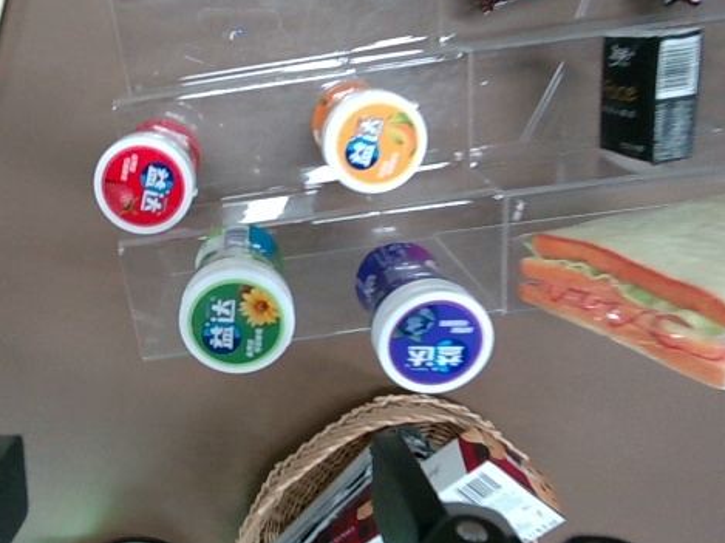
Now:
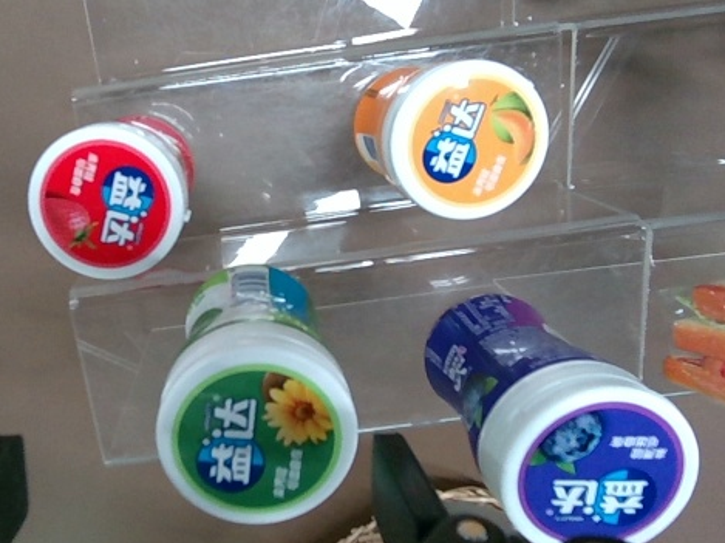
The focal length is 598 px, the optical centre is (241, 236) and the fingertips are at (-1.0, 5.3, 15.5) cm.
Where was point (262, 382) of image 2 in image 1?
[238, 289]
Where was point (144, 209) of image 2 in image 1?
[168, 189]
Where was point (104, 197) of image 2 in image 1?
[142, 181]
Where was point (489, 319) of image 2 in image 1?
[392, 257]
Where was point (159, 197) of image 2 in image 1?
[177, 181]
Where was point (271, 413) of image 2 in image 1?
[243, 307]
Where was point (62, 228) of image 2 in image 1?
[116, 201]
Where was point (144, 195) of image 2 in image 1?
[167, 180]
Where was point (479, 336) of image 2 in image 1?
[384, 268]
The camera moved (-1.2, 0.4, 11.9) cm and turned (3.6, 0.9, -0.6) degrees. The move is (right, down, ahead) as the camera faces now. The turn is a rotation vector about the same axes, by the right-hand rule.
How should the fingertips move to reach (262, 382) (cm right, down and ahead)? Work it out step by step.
In image 1: (238, 289)
Lens distortion: small
Corrected for the turn = (238, 289) rotated by (-3.6, -0.9, 0.6) degrees = (228, 327)
Parallax in y = 327 - 382 = -55 px
Pixels from centre = 327 - 236 = 91 px
Depth = (focal length · move down - pixels from centre · move ahead) / parallax = (598 · 0.4 - 91 · 11.9) / (-55) = (239.2 - 1082.9) / (-55) = -843.7 / (-55) = 15.3 cm
Right of the camera = (x - centre x) · depth / focal length = (262 - 241) · 15.3 / 598 = 0.5 cm
Down from the camera = (y - centre y) · depth / focal length = (382 - 236) · 15.3 / 598 = 3.7 cm
Offset = (right, down, depth) - fingertips = (0.5, 3.7, 15.3) - (-1.0, 5.3, 15.5) = (1.5, -1.6, -0.2) cm
If I closed now, would that point be between the fingertips? maybe
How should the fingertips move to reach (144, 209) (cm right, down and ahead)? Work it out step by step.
In image 1: (168, 189)
Lens distortion: small
Corrected for the turn = (168, 189) rotated by (-3.6, -0.9, 0.6) degrees = (159, 226)
Parallax in y = 226 - 209 = 17 px
Pixels from centre = 226 - 236 = -10 px
Depth = (focal length · move down - pixels from centre · move ahead) / parallax = (598 · 0.4 - (-10) · 11.9) / 17 = (239.2 - (-119)) / 17 = 358.2 / 17 = 21.1 cm
Right of the camera = (x - centre x) · depth / focal length = (144 - 241) · 21.1 / 598 = -3.4 cm
Down from the camera = (y - centre y) · depth / focal length = (209 - 236) · 21.1 / 598 = -1.0 cm
Offset = (right, down, depth) - fingertips = (-3.4, -1.0, 21.1) - (-1.0, 5.3, 15.5) = (-2.4, -6.3, 5.6) cm
If I closed now, would that point be between the fingertips? no
